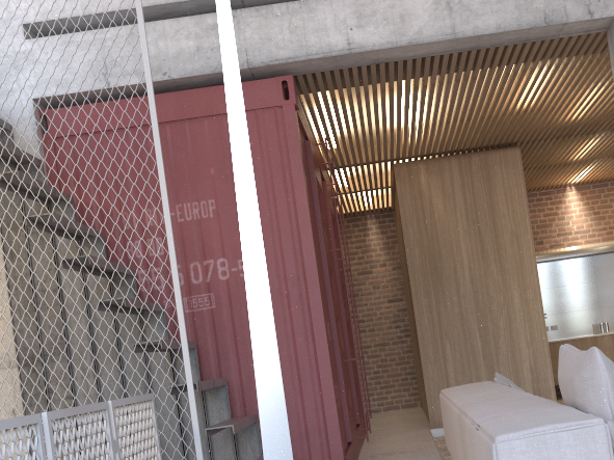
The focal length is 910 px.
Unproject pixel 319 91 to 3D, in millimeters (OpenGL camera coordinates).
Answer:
(114, 1150, -7845)

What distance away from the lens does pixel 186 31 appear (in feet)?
22.9

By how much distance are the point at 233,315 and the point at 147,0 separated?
239 cm

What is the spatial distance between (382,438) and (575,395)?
23.8 ft

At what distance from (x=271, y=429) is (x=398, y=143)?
742 cm

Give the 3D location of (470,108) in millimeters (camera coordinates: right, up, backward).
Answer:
(1584, 1172, -8893)

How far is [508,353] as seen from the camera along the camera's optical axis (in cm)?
1024

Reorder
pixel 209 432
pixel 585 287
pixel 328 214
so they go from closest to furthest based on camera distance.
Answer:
pixel 209 432, pixel 328 214, pixel 585 287

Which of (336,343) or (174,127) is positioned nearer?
(174,127)

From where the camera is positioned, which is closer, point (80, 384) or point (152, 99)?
point (152, 99)

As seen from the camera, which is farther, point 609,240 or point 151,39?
point 609,240

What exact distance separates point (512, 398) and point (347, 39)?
12.7ft

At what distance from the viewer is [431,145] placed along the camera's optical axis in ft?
33.6

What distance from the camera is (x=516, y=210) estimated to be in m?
10.4

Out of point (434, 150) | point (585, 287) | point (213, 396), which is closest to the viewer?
point (213, 396)

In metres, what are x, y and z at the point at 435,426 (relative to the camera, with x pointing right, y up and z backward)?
(1.47, -2.25, -10.21)

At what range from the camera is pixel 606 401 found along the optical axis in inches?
108

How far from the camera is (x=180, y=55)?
6957 mm

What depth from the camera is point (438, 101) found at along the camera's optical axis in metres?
8.43

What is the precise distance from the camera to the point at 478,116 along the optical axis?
30.1ft

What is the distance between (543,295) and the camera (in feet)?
45.2

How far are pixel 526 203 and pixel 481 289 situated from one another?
3.69ft

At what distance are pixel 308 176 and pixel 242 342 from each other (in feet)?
5.38
